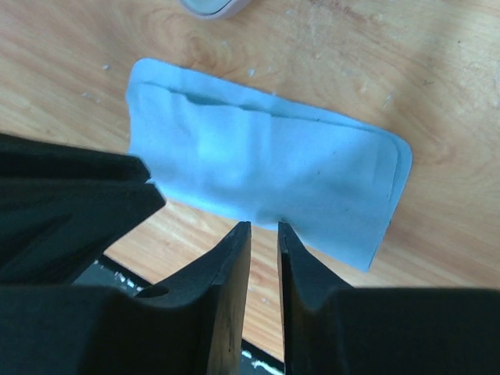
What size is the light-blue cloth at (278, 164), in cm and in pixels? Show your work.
Physical size ~ 14.0 cm
Endpoints: (130, 109), (395, 208)
Size in the image = sqrt((395 - 130)**2 + (208 - 109)**2) = 283 px
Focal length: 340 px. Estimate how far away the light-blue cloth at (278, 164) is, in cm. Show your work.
Distance from the camera = focal length * physical size / size in the image = 340 * 14.0 / 283 = 16.8 cm
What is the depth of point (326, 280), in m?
0.08
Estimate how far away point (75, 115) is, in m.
0.20
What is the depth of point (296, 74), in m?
0.14
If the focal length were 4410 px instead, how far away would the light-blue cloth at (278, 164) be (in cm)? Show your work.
Distance from the camera = focal length * physical size / size in the image = 4410 * 14.0 / 283 = 218.2 cm
